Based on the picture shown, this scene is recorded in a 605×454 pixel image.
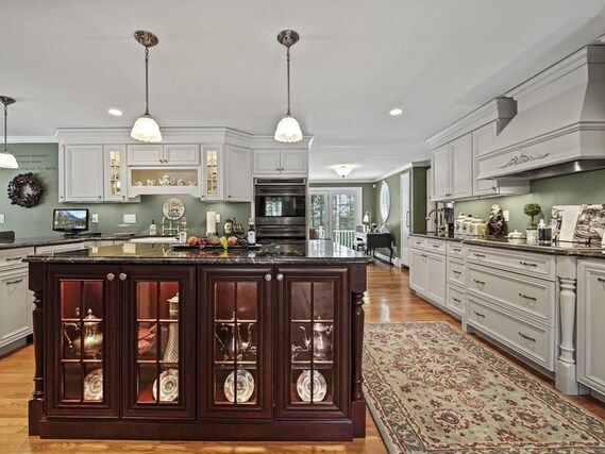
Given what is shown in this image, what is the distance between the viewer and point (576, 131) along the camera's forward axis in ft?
7.97

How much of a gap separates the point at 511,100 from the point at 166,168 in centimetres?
438

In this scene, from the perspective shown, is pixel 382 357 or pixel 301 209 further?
pixel 301 209

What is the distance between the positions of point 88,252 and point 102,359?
63 cm

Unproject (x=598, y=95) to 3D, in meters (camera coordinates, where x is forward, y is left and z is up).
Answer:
(2.46, -2.17, 0.97)

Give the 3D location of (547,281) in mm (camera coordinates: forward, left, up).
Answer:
(2306, -1694, -377)

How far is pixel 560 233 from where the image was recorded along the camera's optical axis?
2.91m

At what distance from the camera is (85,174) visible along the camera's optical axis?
4472mm

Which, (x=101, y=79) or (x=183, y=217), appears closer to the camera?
(x=101, y=79)

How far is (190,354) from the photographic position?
1.66 meters

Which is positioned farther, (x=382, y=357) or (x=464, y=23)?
(x=382, y=357)

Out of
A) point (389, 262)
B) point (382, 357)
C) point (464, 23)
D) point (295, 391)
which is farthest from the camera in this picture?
point (389, 262)

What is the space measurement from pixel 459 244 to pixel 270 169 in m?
2.78

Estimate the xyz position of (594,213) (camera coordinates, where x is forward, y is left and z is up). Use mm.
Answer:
(2652, -2314, 110)

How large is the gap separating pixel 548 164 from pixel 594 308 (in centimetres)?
121

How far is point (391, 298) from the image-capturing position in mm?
4710

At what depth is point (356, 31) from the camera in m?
2.24

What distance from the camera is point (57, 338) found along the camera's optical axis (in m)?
1.63

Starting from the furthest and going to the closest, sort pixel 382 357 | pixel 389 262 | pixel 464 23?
1. pixel 389 262
2. pixel 382 357
3. pixel 464 23

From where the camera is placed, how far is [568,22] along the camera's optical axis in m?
2.20

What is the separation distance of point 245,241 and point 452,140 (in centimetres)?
342

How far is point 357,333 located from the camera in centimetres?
168

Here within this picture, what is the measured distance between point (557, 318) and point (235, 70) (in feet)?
10.1
